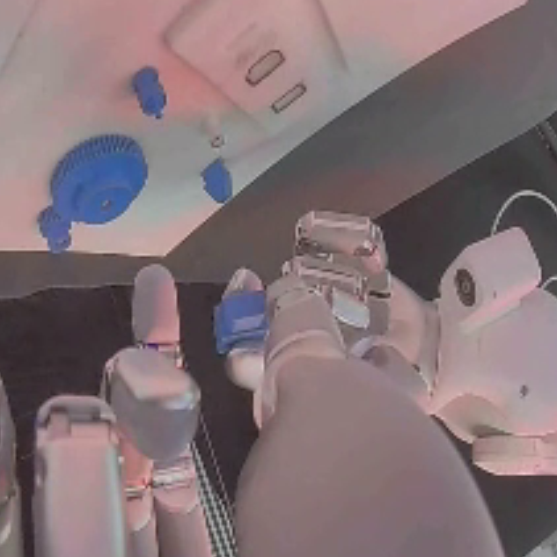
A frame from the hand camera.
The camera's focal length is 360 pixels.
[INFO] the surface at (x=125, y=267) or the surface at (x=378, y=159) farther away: The surface at (x=378, y=159).
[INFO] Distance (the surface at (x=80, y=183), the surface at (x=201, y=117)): 8.1 cm.
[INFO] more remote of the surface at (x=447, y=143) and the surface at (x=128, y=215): The surface at (x=447, y=143).
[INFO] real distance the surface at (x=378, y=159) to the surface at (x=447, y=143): 11.9 cm.
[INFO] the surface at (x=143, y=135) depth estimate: 20.4 cm.
